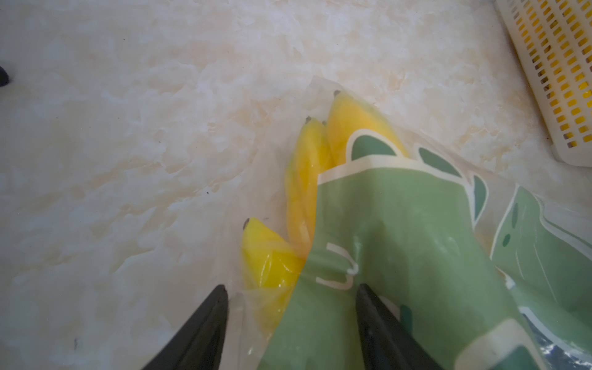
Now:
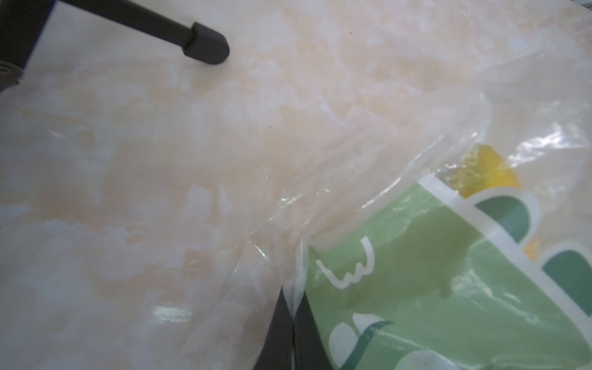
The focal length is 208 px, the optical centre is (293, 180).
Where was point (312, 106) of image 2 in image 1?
[93, 95]
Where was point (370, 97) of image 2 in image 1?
[144, 78]
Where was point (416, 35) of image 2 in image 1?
[183, 28]
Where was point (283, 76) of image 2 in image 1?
[64, 80]
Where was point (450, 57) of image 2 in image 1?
[215, 35]
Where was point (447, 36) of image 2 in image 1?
[211, 22]
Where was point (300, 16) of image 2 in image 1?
[76, 37]
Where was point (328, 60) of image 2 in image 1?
[104, 61]
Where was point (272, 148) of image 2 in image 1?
[58, 131]
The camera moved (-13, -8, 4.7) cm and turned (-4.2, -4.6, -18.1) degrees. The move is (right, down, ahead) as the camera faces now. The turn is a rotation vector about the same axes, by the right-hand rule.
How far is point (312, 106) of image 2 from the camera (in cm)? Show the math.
Same point in image 1: (93, 95)
Lens distortion: small
Corrected for the turn = (93, 95) rotated by (4.2, 4.6, 18.1) degrees = (152, 28)
Parallax in x = 152 − 312 = -160 px
Pixels from centre = 152 − 293 = -141 px
Depth = (focal length × move right − pixels from centre × move ahead) ÷ parallax = (208 × (-13) − (-141) × 4.7) ÷ (-160) = (-2704 − (-662.7)) ÷ (-160) = -2041.3 ÷ (-160) = 12.8 cm
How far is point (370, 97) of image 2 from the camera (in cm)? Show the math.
Same point in image 1: (144, 78)
Lens distortion: small, but non-square pixels can throw off triangulation
Depth ≈ 13.4 cm
